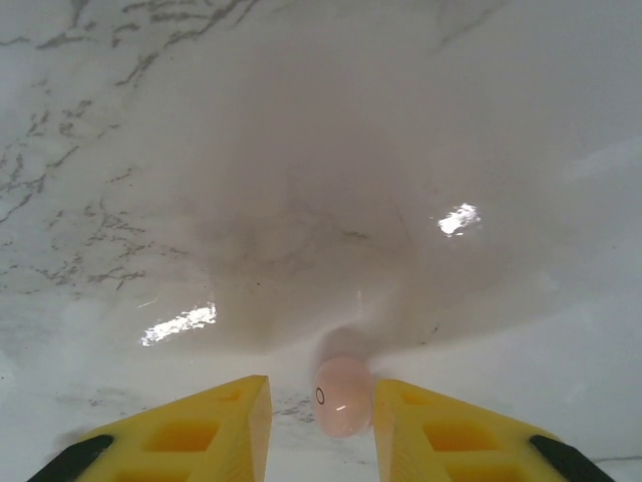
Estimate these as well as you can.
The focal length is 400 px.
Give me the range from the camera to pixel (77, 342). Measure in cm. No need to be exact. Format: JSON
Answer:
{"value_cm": 10}
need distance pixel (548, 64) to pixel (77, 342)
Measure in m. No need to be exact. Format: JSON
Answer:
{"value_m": 0.13}
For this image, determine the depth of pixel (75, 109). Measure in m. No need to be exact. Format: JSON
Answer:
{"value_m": 0.08}
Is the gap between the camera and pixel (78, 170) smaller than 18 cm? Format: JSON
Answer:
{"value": true}
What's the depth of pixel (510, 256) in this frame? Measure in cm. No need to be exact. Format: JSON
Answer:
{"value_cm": 9}
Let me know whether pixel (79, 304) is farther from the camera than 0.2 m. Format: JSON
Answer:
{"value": false}
